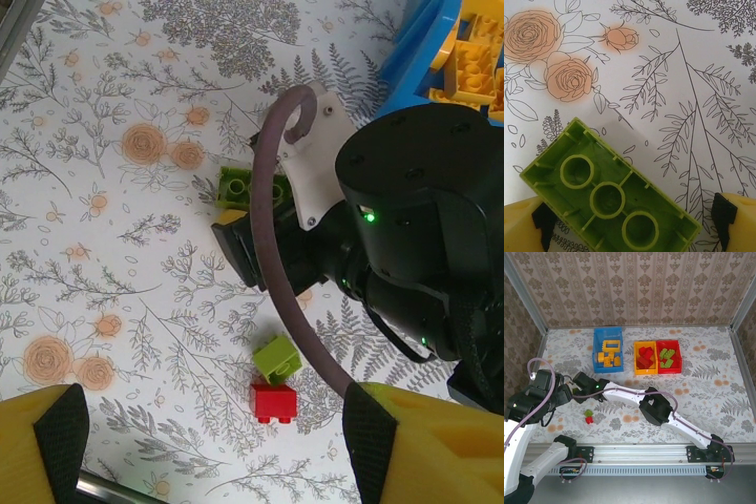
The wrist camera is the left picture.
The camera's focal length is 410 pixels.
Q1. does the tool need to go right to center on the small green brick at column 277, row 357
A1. Yes

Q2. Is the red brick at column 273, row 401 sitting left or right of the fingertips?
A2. Right

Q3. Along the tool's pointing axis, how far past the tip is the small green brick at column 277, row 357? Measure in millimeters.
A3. ~175 millimeters

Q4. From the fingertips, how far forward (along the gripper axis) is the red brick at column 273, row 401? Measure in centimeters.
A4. ~15.8 centimeters

